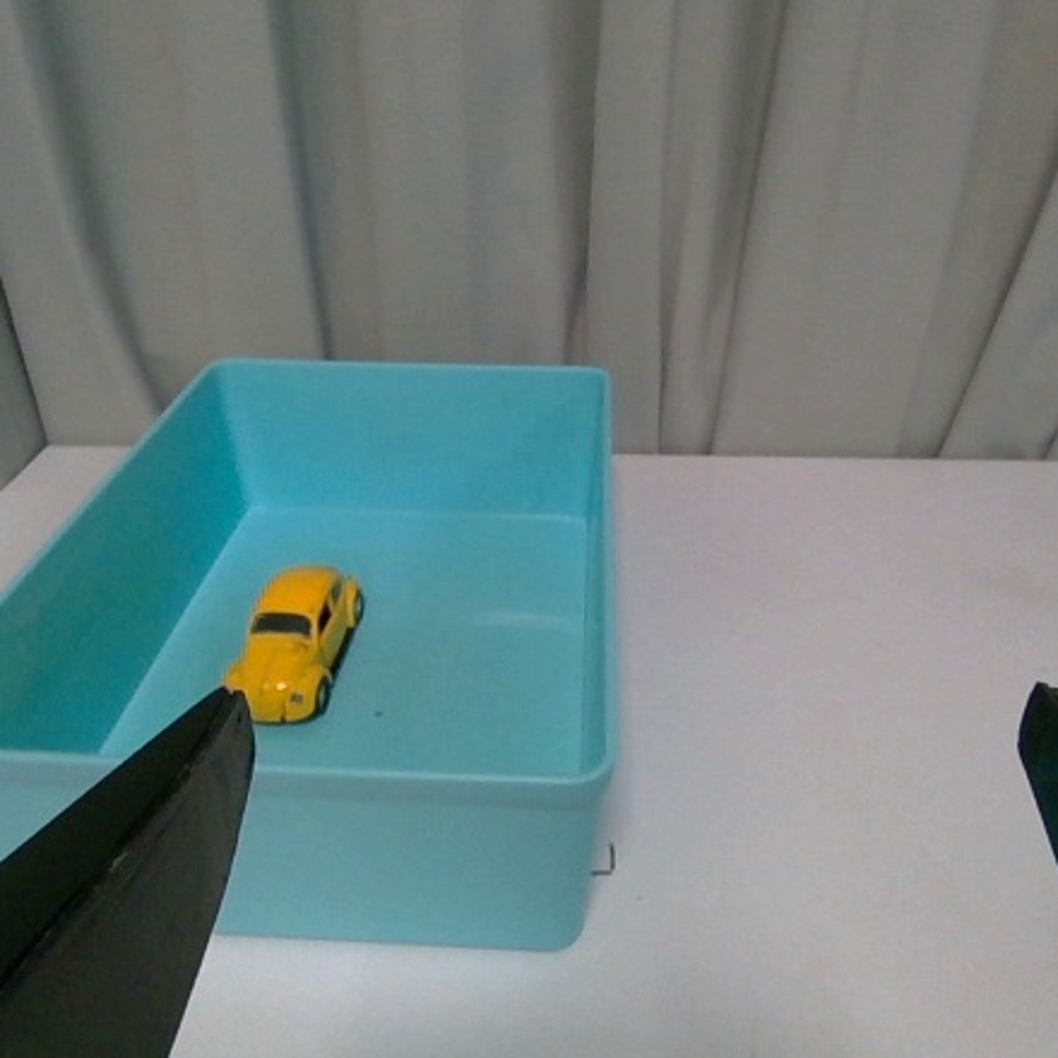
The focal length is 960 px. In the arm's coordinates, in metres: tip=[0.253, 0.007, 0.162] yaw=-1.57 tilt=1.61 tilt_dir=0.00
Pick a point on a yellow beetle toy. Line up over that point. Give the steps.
Yellow beetle toy: at (299, 643)
Spot straight below the gripper: below the image
Error right in the image ≈ -0.111 m
Error up in the image ≈ 0.275 m
Image right, in the arm's axes = (cos(yaw), sin(yaw)) = (cos(-1.57), sin(-1.57)) = (0.001, -1.000)
Image up, in the arm's axes = (-sin(yaw), cos(yaw)) = (1.000, 0.001)
Move = error right * image right + error up * image up = -0.111 * (0.001, -1.000) + 0.275 * (1.000, 0.001) = (0.275, 0.111) m
New position = tip + move = (0.253, 0.007) + (0.275, 0.111) = (0.528, 0.118) m
Length of the move = sqrt(0.275^2 + 0.111^2) = 0.297 m
Lined up to begin with (within 0.02 m)? 0.297 >= 0.02, so no
